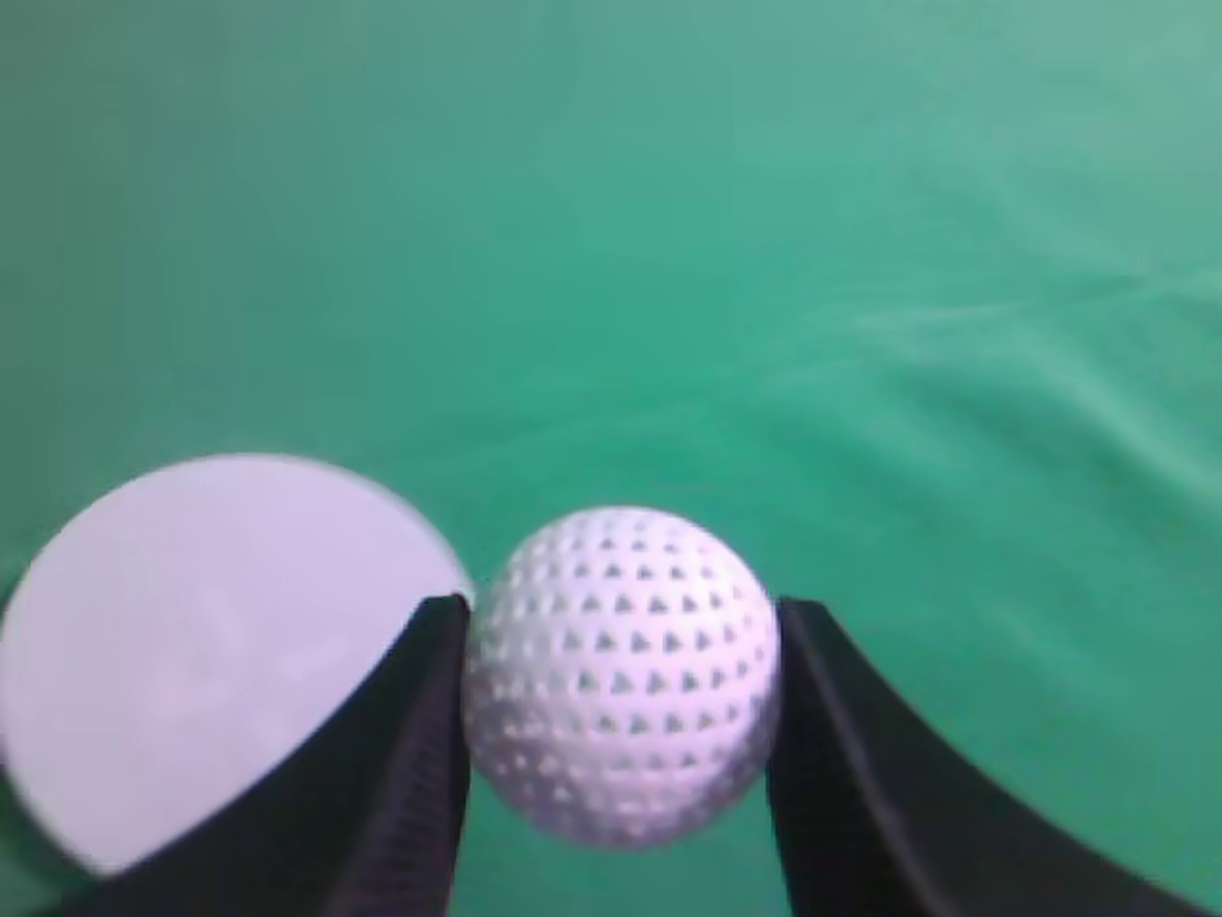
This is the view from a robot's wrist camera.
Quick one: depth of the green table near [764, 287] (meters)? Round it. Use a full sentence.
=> The green table near [764, 287] has a depth from the camera of 0.27 meters.
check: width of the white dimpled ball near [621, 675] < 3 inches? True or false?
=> True.
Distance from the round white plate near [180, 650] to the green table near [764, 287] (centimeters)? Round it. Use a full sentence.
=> The segment joining the green table near [764, 287] and the round white plate near [180, 650] has a length of 18 centimeters.
